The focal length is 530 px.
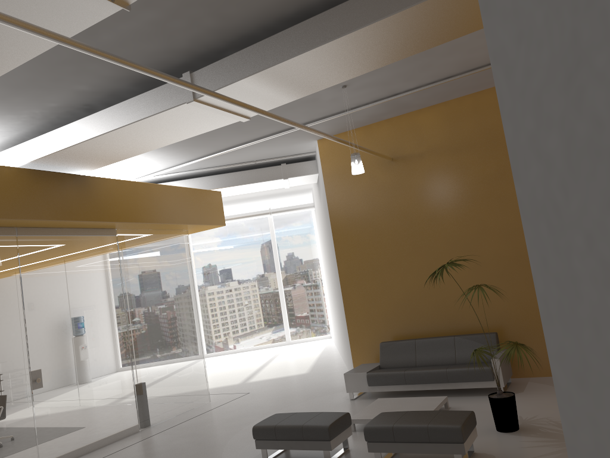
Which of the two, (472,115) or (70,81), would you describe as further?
(472,115)

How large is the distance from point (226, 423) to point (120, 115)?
4.81 metres

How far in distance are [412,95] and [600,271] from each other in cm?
730

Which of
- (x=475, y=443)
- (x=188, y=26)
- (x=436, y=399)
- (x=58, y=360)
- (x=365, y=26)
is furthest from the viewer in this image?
(x=58, y=360)

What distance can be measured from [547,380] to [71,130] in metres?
7.34

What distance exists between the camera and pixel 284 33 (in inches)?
199

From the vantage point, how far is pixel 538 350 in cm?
794

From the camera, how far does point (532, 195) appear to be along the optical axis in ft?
4.78

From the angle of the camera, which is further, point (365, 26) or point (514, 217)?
point (514, 217)

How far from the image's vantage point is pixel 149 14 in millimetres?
4733

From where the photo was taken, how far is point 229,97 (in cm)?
512

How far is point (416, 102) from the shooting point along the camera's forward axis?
27.9ft

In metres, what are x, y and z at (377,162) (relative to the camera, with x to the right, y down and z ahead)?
(1.27, -1.16, 9.24)

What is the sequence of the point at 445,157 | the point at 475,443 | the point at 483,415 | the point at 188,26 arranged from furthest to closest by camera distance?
the point at 445,157 > the point at 483,415 > the point at 475,443 > the point at 188,26

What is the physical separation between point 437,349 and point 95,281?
214 inches

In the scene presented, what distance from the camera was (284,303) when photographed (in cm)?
1748

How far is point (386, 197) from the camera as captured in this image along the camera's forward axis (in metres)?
9.15

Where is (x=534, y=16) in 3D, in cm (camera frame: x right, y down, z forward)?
(57, -52, 130)

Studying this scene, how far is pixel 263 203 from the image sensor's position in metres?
16.0

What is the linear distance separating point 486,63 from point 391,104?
5.37 feet

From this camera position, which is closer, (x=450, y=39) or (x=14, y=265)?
(x=450, y=39)

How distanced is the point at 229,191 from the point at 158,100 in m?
5.59

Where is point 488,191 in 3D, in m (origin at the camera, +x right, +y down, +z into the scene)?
(2.89, -0.60, 8.32)
